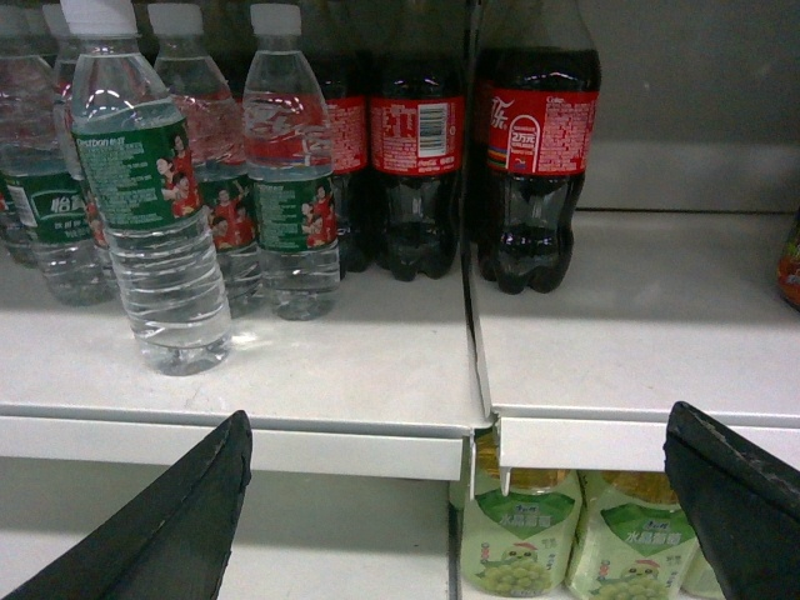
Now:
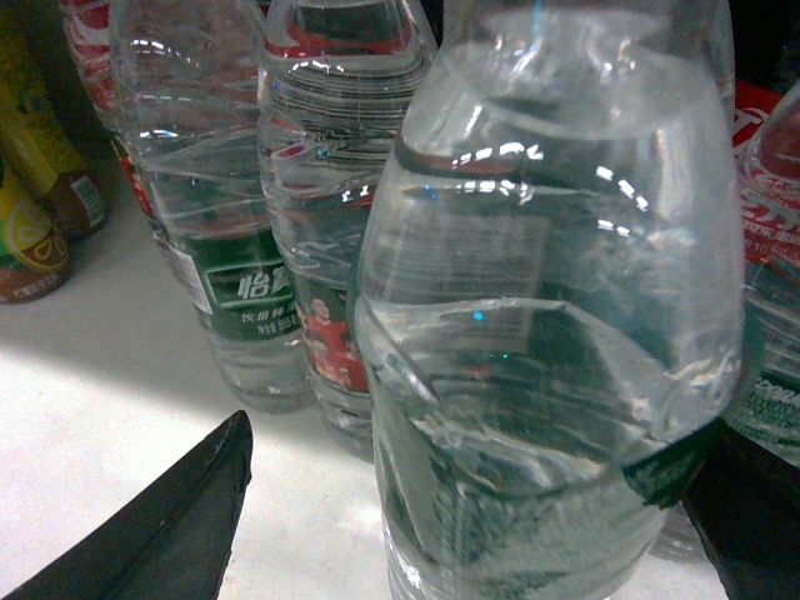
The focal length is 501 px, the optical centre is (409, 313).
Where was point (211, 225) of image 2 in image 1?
[33, 169]
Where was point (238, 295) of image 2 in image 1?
[51, 210]
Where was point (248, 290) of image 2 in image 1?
[57, 207]
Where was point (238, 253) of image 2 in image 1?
[49, 184]
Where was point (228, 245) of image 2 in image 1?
[43, 179]
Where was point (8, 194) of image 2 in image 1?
out of view
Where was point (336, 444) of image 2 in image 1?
[124, 311]
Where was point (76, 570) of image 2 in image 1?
on the gripper
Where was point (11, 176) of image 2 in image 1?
out of view
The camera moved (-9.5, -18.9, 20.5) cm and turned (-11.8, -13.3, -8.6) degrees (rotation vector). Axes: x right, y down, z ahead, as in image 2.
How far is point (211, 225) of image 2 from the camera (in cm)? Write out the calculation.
Same point in image 1: (33, 169)
Lens distortion: small
With the camera's turn undone = (33, 169) rotated by (11.8, 13.3, 8.6) degrees = (197, 31)
Parallax in y = 31 - 225 = -194 px
Pixels from centre = 31 - 313 = -282 px
Depth = (focal length * move down - pixels from centre * move ahead) / parallax = (501 * (-18.9) - (-282) * 20.5) / (-194) = (-9468.9 - (-5781)) / (-194) = -3687.9 / (-194) = 19.0 cm
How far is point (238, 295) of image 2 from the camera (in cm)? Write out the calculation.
Same point in image 1: (51, 210)
Lens distortion: small
With the camera's turn undone = (51, 210) rotated by (11.8, 13.3, 8.6) degrees = (211, 74)
Parallax in y = 74 - 295 = -221 px
Pixels from centre = 74 - 313 = -239 px
Depth = (focal length * move down - pixels from centre * move ahead) / parallax = (501 * (-18.9) - (-239) * 20.5) / (-221) = (-9468.9 - (-4899.5)) / (-221) = -4569.4 / (-221) = 20.7 cm
